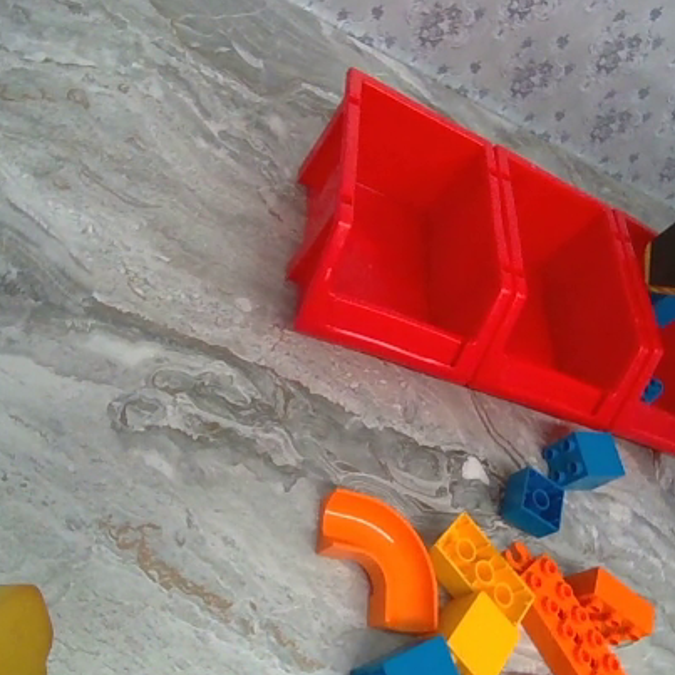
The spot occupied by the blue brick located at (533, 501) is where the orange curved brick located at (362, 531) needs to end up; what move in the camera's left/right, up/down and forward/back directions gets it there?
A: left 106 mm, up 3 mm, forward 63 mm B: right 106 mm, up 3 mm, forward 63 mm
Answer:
B
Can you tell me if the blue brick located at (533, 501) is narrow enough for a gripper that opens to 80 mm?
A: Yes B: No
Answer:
A
